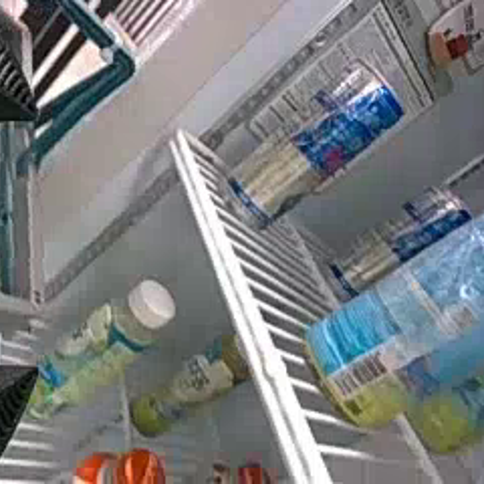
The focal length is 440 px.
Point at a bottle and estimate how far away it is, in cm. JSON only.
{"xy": [83, 366], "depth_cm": 39.0}
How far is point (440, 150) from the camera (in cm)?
47.9
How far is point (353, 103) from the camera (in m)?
0.29
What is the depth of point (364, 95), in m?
0.29
